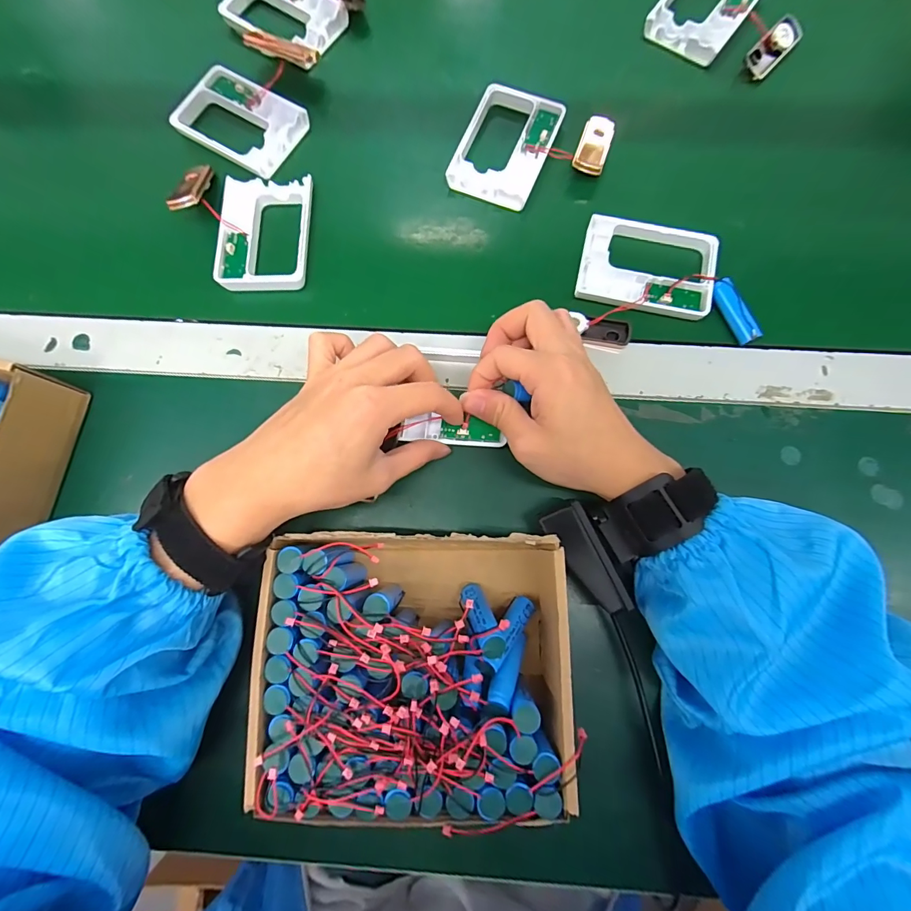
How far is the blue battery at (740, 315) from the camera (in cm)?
30.0
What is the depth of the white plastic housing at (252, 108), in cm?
34.9
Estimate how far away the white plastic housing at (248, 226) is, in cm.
32.6
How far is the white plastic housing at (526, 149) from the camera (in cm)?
33.9
